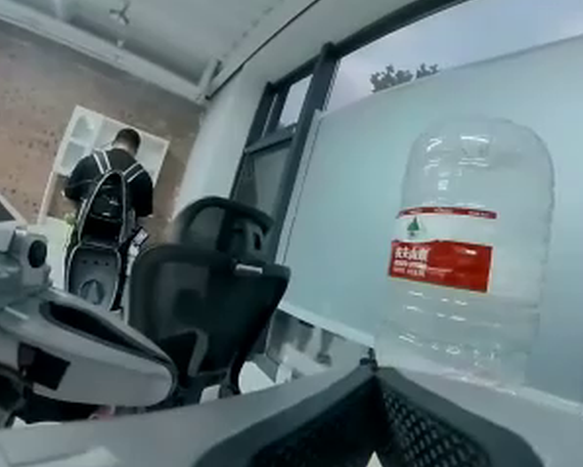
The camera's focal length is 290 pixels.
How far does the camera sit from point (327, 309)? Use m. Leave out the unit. 1.34
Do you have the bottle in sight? Yep
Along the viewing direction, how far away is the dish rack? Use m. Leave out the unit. No dish rack in this image
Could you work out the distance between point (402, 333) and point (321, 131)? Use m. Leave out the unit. 1.55
